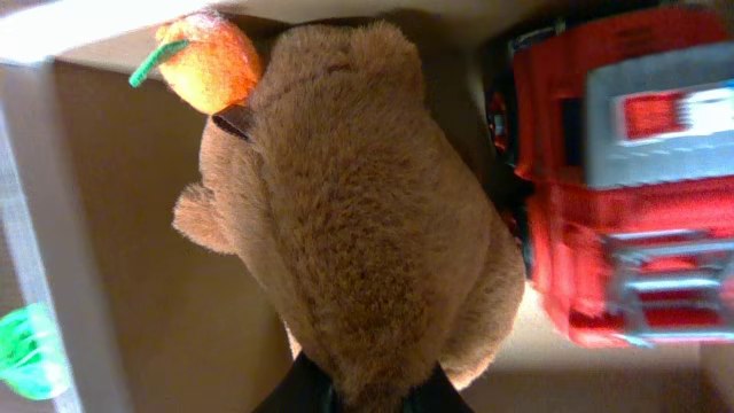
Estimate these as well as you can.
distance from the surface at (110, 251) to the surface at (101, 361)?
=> 2.8 cm
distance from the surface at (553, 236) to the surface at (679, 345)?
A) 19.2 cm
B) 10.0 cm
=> B) 10.0 cm
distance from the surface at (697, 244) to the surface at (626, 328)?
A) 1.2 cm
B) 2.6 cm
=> B) 2.6 cm
